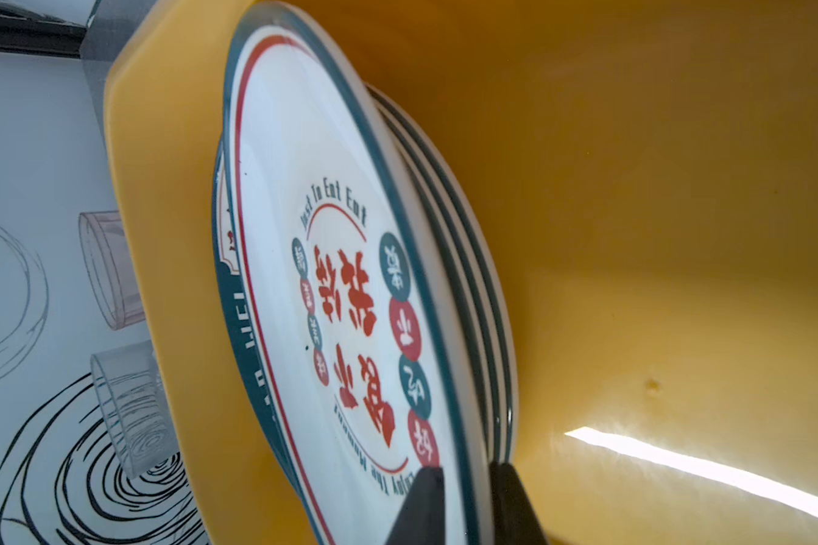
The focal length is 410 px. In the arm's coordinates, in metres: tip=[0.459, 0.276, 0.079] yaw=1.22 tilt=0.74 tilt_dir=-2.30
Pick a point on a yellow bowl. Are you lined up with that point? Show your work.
Yellow bowl: pixel (729, 94)
Going straight down, the gripper lands at: (571, 379)
Gap right in the picture ~ 0.037 m
Gap up in the picture ~ 0.082 m
Picture right, in the arm's axes = (cos(yaw), sin(yaw)) = (cos(1.22), sin(1.22)) = (0.344, 0.939)
Picture up, in the arm's axes = (-sin(yaw), cos(yaw)) = (-0.939, 0.344)
Move = gap right * picture right + gap up * picture up = 0.037 * (0.344, 0.939) + 0.082 * (-0.939, 0.344) = (-0.064, 0.063) m
Target = tip + move = (0.459, 0.276) + (-0.064, 0.063) = (0.395, 0.339) m
Distance to move = sqrt((-0.064)**2 + 0.063**2) = 0.090 m
Lined up (within 0.02 m)? 0.090 >= 0.02, so no
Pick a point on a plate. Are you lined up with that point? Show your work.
Plate: pixel (352, 315)
Going straight down, the gripper lands at: (571, 379)
Gap right in the picture ~ -0.066 m
Gap up in the picture ~ 0.017 m
Picture right, in the arm's axes = (cos(yaw), sin(yaw)) = (cos(1.22), sin(1.22)) = (0.344, 0.939)
Picture up, in the arm's axes = (-sin(yaw), cos(yaw)) = (-0.939, 0.344)
Move = gap right * picture right + gap up * picture up = -0.066 * (0.344, 0.939) + 0.017 * (-0.939, 0.344) = (-0.039, -0.056) m
Target = tip + move = (0.459, 0.276) + (-0.039, -0.056) = (0.420, 0.220) m
Distance to move = sqrt((-0.039)**2 + (-0.056)**2) = 0.068 m
Lined up (within 0.02 m)? 0.068 >= 0.02, so no
